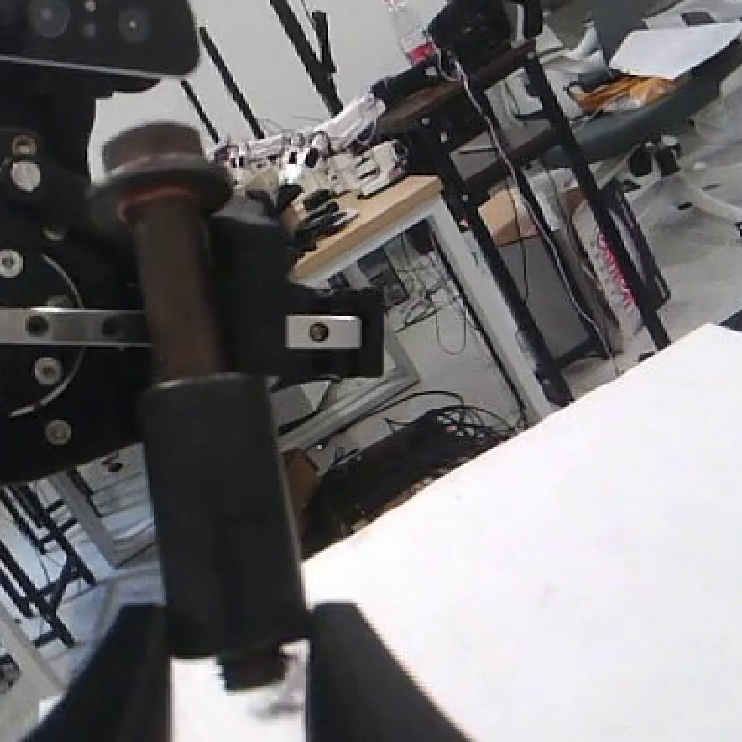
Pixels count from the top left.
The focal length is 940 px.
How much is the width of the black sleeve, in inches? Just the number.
0.6
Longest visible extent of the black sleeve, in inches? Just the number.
1.3
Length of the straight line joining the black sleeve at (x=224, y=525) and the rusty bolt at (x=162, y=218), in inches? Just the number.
1.7
